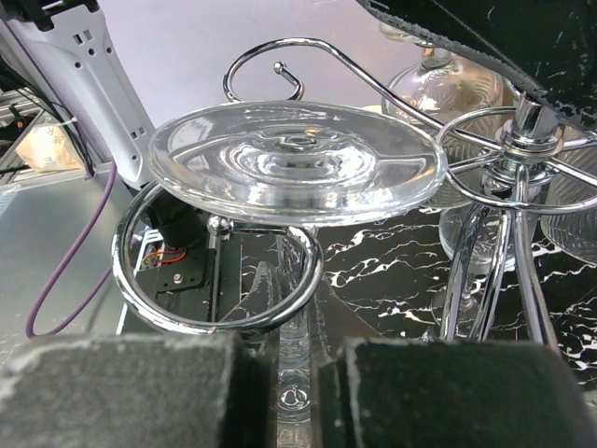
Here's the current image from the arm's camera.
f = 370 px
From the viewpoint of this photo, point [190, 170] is 10.7 cm away.
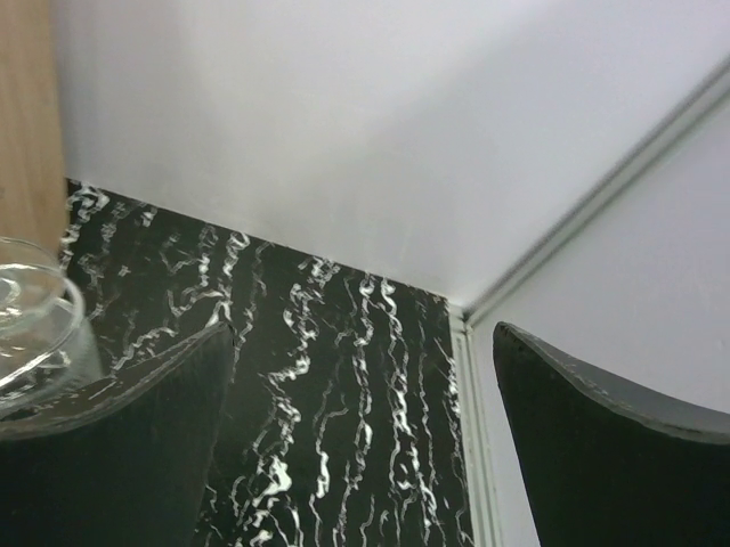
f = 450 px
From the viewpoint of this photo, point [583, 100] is 53.3 cm away.
